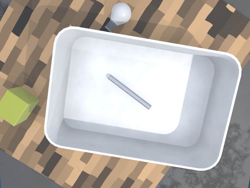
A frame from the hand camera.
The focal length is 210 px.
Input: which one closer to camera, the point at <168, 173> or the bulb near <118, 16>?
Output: The bulb near <118, 16>.
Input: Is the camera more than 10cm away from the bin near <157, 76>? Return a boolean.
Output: True
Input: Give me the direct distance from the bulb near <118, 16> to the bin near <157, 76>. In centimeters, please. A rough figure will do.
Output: Approx. 11cm.
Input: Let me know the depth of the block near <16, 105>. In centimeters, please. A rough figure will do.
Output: Approx. 31cm.
